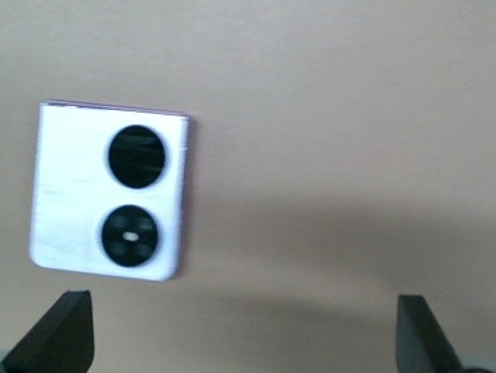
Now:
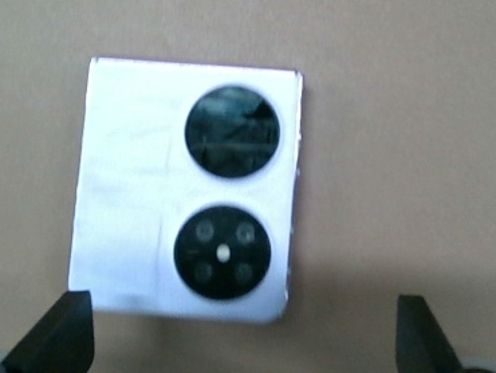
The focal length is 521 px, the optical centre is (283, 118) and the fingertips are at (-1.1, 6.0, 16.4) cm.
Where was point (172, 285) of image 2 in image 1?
[98, 255]
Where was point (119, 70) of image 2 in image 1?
[63, 111]
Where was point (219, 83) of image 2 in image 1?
[129, 124]
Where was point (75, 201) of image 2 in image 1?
[34, 197]
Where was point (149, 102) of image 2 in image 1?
[83, 134]
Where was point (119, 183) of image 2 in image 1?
[63, 188]
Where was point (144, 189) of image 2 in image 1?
[79, 192]
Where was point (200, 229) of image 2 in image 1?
[116, 220]
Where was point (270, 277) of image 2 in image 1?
[161, 252]
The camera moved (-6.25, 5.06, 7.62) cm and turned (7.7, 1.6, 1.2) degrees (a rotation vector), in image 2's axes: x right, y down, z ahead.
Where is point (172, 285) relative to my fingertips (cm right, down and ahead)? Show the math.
In image 1: (98, 255)
Lens distortion: small
With the camera's turn undone = (98, 255) rotated by (-7.7, -1.6, -1.2) degrees = (76, 339)
Shift in x = 76 - 172 = -96 px
Pixels from centre = 76 - 283 = -207 px
Depth = (focal length · move right - pixels from centre · move ahead) / shift = (521 · (-6.25) - (-207) · 7.62) / (-96) = (-3256.25 - (-1577.34)) / (-96) = -1678.91 / (-96) = 17.5 cm
Right of the camera = (x - centre x) · depth / focal length = (172 - 283) · 17.5 / 521 = -3.7 cm
Down from the camera = (y - centre y) · depth / focal length = (285 - 118) · 17.5 / 521 = 5.6 cm
Offset = (right, down, depth) - fingertips = (-3.7, 5.6, 17.5) - (-1.1, 6.0, 16.4) = (-2.6, -0.4, 1.1) cm
Would closing now pinch that exact spot? maybe
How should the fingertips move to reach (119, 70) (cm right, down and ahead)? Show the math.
In image 1: (63, 111)
Lens distortion: small
With the camera's turn undone = (63, 111) rotated by (-7.7, -1.6, -1.2) degrees = (44, 187)
Shift in y = 187 - 70 = 117 px
Pixels from centre = 187 - 118 = 69 px
Depth = (focal length · move down - pixels from centre · move ahead) / shift = (521 · 5.06 - 69 · 7.62) / 117 = (2636.26 - 525.78) / 117 = 2110.48 / 117 = 18.0 cm
Right of the camera = (x - centre x) · depth / focal length = (119 - 283) · 18.0 / 521 = -5.7 cm
Down from the camera = (y - centre y) · depth / focal length = (70 - 118) · 18.0 / 521 = -1.7 cm
Offset = (right, down, depth) - fingertips = (-5.7, -1.7, 18.0) - (-1.1, 6.0, 16.4) = (-4.6, -7.7, 1.6) cm
Would closing now pinch that exact spot? no
